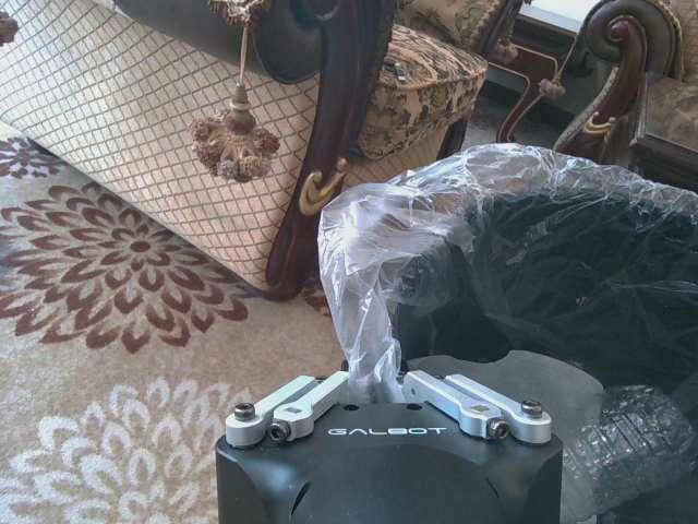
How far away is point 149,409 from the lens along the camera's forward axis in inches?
25.76

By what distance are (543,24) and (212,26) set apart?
1.57 meters

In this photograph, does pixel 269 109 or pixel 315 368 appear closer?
pixel 269 109

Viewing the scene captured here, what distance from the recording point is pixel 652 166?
57.5cm

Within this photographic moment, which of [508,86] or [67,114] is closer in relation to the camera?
[67,114]

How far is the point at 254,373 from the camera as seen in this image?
2.451ft

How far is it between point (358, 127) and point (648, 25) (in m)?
1.29

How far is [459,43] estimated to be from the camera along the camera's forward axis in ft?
3.65

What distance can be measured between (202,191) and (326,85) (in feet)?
1.00

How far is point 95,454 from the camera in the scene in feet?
1.94

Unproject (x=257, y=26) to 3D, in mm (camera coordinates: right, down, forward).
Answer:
(-97, -251, 445)

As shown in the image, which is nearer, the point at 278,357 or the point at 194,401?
the point at 194,401

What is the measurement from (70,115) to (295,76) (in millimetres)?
617

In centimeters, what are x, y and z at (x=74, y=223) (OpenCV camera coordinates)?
(-60.0, -9.7, 92.6)

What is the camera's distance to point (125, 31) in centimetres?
74.5

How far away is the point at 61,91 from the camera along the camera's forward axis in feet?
2.90

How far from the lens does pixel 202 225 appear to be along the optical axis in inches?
31.35
